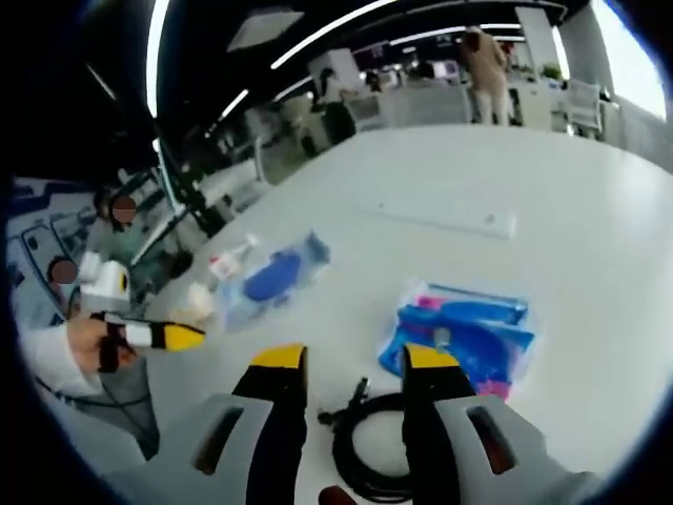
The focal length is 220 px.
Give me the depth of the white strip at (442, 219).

32.2 cm

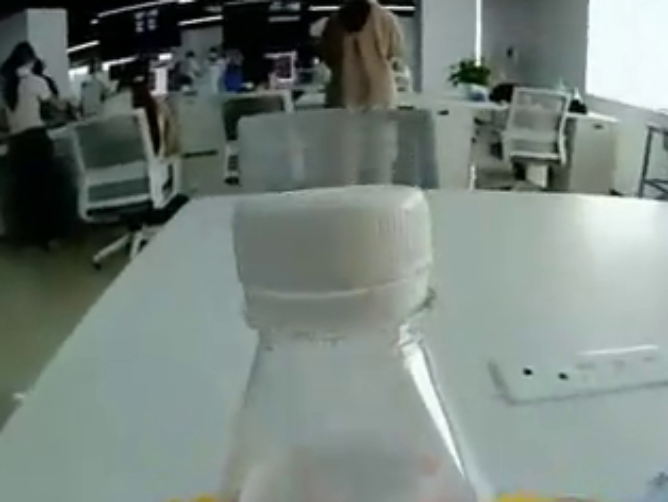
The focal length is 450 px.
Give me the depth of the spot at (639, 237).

65.0 cm

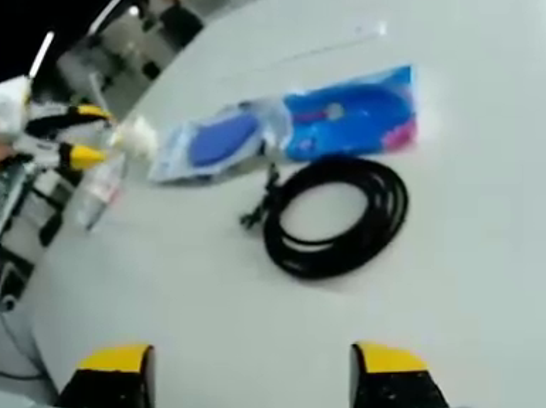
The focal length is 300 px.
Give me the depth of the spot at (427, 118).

22.7 cm

